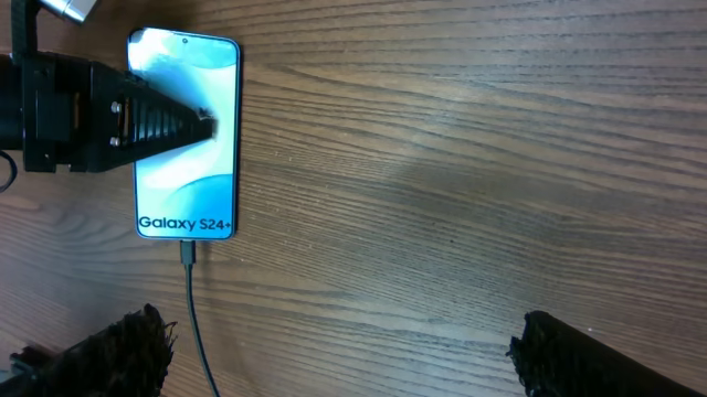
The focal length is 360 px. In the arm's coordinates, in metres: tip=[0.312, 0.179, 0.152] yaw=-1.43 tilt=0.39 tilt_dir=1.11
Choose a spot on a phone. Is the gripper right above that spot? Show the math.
Phone: pixel (186, 165)
Where the gripper would land: (428, 201)
Error right in the image ≈ -0.190 m
Error up in the image ≈ 0.019 m
Image right, in the arm's axes = (cos(yaw), sin(yaw)) = (cos(-1.43), sin(-1.43)) = (0.140, -0.990)
Image up, in the arm's axes = (-sin(yaw), cos(yaw)) = (0.990, 0.140)
Move = error right × image right + error up × image up = -0.190 × (0.140, -0.990) + 0.019 × (0.990, 0.140) = (-0.008, 0.191) m
Goal = tip + move = (0.312, 0.179) + (-0.008, 0.191) = (0.304, 0.370) m
Distance to move = √((-0.008)² + 0.191²) = 0.191 m
Lined up (within 0.02 m)? 0.191 ≥ 0.02, so no
